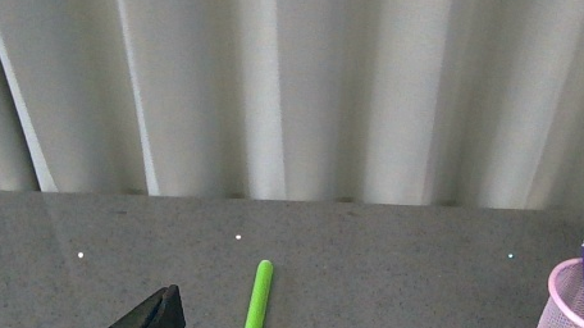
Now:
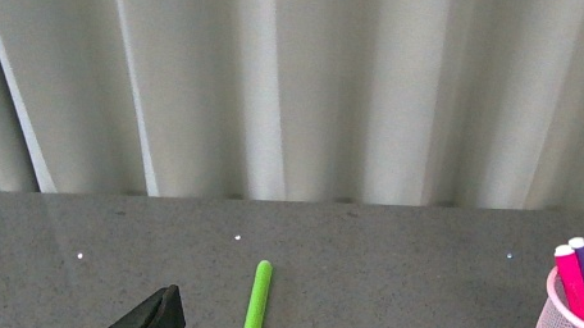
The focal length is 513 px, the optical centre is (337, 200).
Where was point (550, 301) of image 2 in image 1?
[551, 301]
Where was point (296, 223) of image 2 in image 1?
[297, 223]
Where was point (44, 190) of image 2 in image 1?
[44, 189]
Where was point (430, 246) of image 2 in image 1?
[431, 246]
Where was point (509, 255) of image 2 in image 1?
[510, 255]
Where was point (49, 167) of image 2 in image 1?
[49, 166]
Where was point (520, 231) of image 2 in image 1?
[521, 231]
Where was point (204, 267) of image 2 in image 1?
[205, 266]
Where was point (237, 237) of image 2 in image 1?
[238, 237]
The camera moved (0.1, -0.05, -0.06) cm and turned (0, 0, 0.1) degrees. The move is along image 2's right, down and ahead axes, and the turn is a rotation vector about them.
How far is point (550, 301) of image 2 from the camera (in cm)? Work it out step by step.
In image 1: (551, 301)
Lens distortion: small
With the camera's turn undone = (551, 301) rotated by (0, 0, -0.1) degrees = (551, 301)
Shift in x = 551 - 550 = 1 px, too small to triangulate
Depth: about 38.8 cm
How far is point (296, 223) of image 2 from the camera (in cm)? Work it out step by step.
In image 1: (297, 223)
Lens distortion: small
With the camera's turn undone = (297, 223) rotated by (0, 0, -0.1) degrees = (297, 223)
Shift in x = 297 - 296 = 1 px, too small to triangulate
Depth: about 61.8 cm
